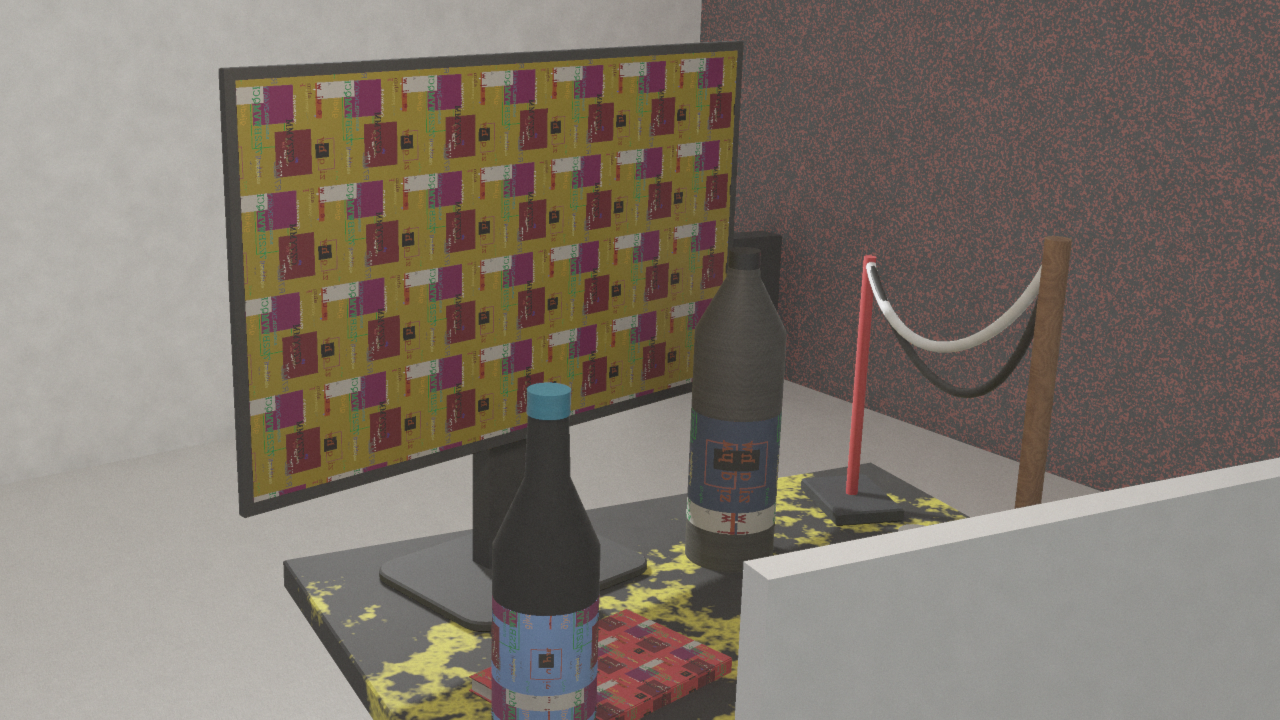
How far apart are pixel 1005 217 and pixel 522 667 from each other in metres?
3.063

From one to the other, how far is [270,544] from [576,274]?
2096 millimetres

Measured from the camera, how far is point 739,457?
1.432 meters

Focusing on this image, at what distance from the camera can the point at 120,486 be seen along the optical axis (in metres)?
3.601

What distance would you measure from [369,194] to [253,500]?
264 millimetres

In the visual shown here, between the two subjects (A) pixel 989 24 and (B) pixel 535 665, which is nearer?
(B) pixel 535 665

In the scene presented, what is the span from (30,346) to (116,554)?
2.082 ft

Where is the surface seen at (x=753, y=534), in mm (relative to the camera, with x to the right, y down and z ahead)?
(110, 169, 1460)

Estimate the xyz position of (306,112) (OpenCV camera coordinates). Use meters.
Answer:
(-0.258, -0.192, 1.166)

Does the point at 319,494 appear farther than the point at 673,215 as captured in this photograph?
No

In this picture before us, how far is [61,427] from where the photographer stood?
3.647 metres

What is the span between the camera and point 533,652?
1.039 m

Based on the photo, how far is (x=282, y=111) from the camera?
3.778ft

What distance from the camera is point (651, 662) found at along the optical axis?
4.127 ft

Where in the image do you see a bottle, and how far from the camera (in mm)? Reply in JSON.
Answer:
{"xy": [545, 580], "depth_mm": 1023}

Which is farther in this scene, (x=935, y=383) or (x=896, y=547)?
(x=935, y=383)

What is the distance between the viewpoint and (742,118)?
4.562 metres

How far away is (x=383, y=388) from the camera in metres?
1.281
